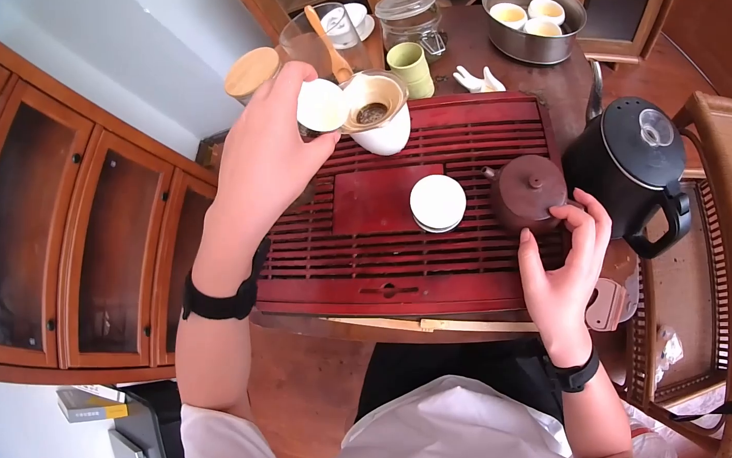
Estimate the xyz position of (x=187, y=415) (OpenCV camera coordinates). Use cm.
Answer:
(-17.5, 17.2, 22.7)

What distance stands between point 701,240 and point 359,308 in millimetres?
1079

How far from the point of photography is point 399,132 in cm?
36.5

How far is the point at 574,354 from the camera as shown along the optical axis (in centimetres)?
24.1

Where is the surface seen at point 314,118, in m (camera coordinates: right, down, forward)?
(-0.045, -0.092, 0.255)

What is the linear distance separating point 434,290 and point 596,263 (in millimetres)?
175

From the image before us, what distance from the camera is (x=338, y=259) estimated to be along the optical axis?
15.37 inches

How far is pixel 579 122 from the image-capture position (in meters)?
0.36

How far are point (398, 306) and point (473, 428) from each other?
176 mm

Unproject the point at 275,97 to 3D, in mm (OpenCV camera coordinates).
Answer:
(-67, -95, 211)

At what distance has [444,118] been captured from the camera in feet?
1.26

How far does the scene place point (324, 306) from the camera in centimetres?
38.6

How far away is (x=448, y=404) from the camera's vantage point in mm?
350

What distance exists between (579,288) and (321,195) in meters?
0.32

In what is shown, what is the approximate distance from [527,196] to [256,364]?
1.21 meters

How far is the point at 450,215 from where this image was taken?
29.1 cm

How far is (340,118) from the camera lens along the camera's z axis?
267mm
